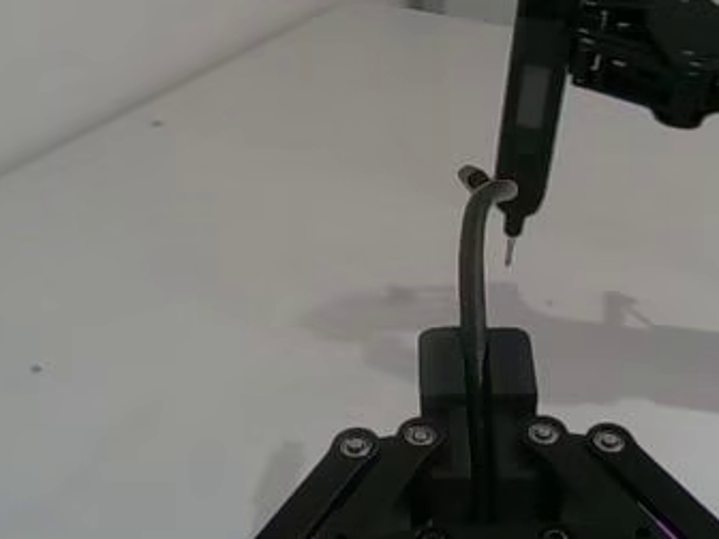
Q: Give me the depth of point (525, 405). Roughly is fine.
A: 0.16 meters
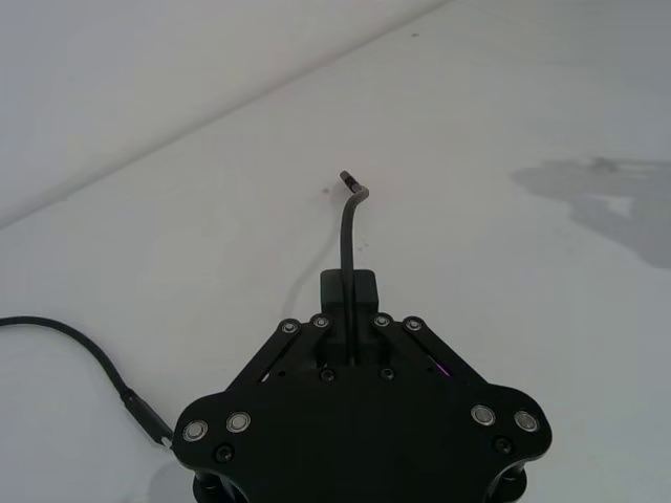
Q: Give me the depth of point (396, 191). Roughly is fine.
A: 0.36 meters
